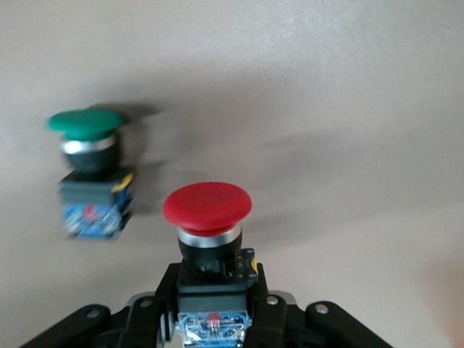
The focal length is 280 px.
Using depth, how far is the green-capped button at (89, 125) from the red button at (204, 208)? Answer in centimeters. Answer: 9 centimetres
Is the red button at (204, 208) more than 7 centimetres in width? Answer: Nope
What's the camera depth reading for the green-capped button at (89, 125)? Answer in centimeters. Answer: 16 centimetres
